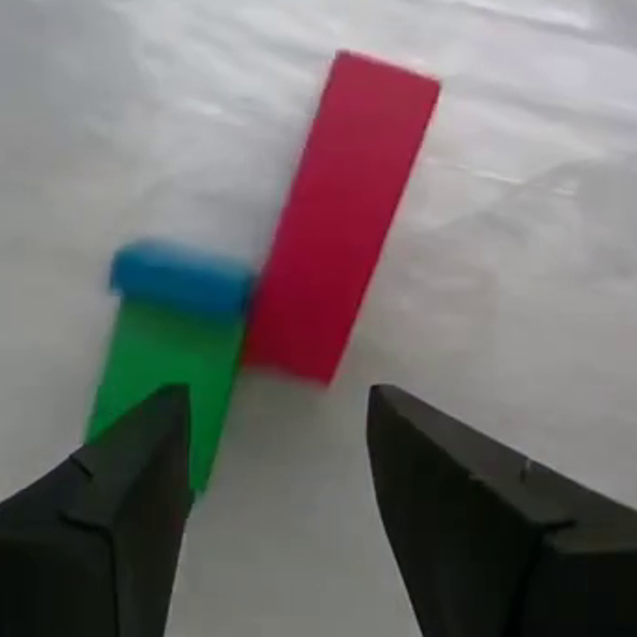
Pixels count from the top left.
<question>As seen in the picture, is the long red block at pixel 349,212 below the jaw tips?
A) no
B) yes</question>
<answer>A)</answer>
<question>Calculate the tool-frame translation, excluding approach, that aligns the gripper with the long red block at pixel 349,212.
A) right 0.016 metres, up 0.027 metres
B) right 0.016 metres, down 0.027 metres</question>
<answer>A)</answer>
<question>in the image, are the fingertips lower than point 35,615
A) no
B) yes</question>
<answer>A)</answer>
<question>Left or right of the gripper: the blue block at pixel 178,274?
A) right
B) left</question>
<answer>B)</answer>
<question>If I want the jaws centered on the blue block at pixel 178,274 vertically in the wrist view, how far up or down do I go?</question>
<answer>up 0.015 metres</answer>
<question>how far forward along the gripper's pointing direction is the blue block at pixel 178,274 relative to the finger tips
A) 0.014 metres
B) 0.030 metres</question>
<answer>B)</answer>
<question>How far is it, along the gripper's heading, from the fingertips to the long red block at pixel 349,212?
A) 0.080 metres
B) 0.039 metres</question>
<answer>B)</answer>
